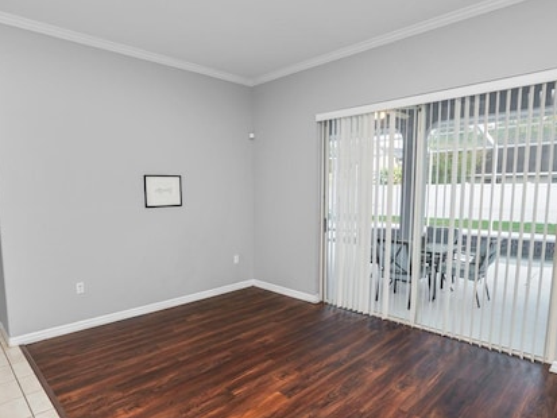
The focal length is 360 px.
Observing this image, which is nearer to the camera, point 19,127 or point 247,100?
point 19,127

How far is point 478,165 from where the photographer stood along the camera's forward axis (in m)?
3.34

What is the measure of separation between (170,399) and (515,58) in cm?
388

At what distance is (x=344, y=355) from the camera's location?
3.25 metres

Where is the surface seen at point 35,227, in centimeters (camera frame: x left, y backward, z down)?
(242, -346, 19)

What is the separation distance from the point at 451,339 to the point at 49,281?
13.5 ft

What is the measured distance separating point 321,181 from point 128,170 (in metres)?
2.36

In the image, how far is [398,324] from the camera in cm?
396

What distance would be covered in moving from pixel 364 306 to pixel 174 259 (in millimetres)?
2466

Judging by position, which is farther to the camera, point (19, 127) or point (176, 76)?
point (176, 76)

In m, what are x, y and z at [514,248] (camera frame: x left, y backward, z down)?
(-2.04, -3.18, 0.36)

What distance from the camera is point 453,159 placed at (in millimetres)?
3486

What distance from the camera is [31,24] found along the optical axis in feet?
11.2

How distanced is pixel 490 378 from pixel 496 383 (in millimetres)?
75

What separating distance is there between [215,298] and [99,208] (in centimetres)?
196

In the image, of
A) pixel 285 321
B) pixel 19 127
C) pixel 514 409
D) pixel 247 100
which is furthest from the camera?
pixel 247 100

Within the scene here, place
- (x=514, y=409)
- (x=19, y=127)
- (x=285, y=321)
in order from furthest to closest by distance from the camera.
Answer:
1. (x=285, y=321)
2. (x=19, y=127)
3. (x=514, y=409)

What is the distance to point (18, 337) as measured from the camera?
338cm

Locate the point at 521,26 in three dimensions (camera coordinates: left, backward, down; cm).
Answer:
(-199, -314, -149)

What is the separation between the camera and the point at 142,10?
3.27m

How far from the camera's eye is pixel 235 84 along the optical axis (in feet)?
17.2

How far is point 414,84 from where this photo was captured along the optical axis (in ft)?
12.3

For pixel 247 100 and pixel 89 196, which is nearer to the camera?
pixel 89 196
